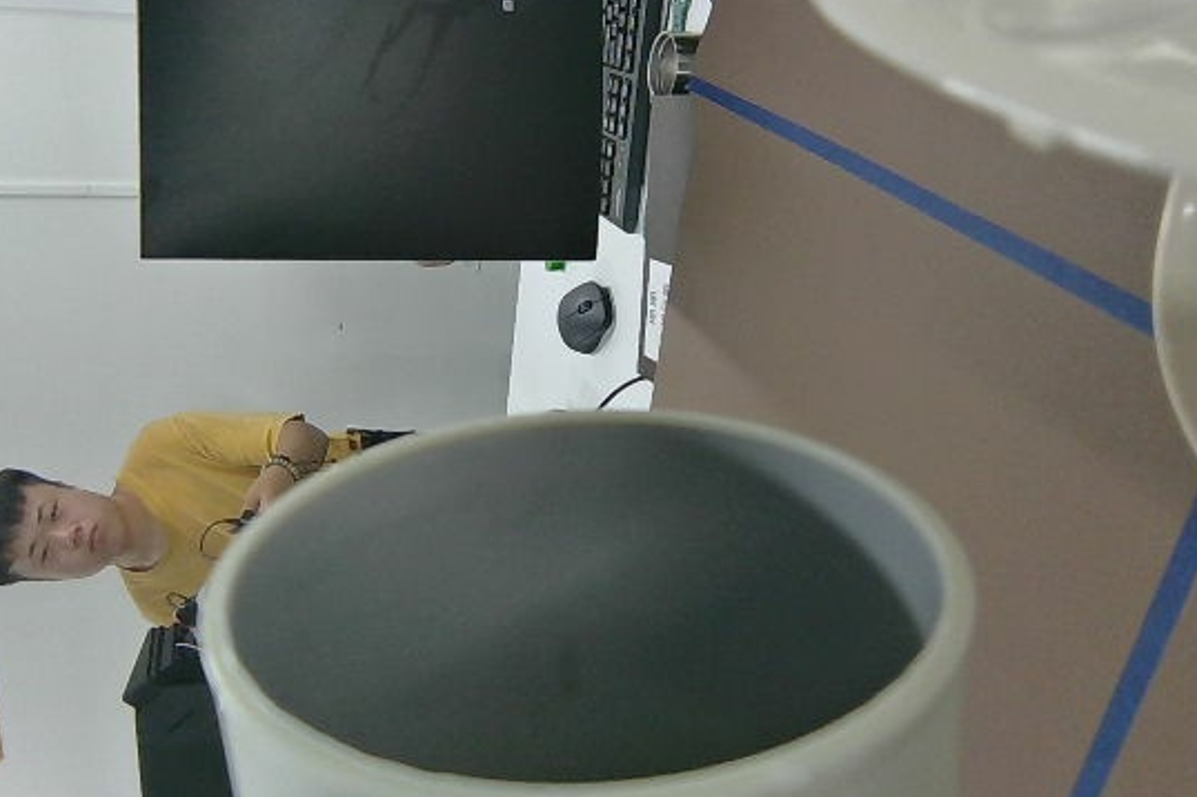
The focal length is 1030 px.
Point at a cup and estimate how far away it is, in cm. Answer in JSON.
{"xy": [564, 633], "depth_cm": 15.2}
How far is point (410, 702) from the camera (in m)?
0.146
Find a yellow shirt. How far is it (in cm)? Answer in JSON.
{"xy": [192, 466], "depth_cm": 206.4}
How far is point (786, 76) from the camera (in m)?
0.555
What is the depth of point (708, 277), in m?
0.652
